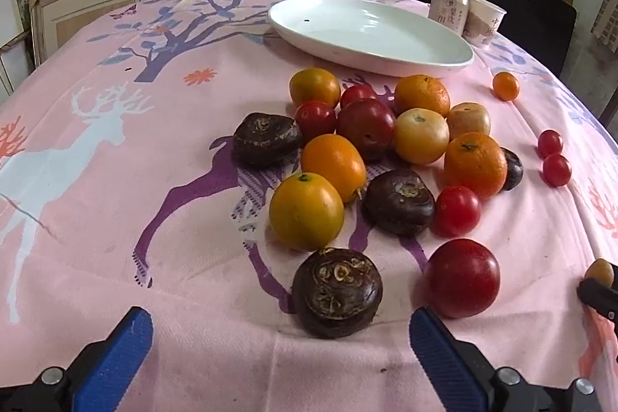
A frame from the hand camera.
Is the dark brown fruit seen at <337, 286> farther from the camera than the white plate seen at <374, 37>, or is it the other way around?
That would be the white plate.

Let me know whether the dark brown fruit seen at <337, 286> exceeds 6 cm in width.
no

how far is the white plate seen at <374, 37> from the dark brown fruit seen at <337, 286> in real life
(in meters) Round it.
roughly 0.37 m

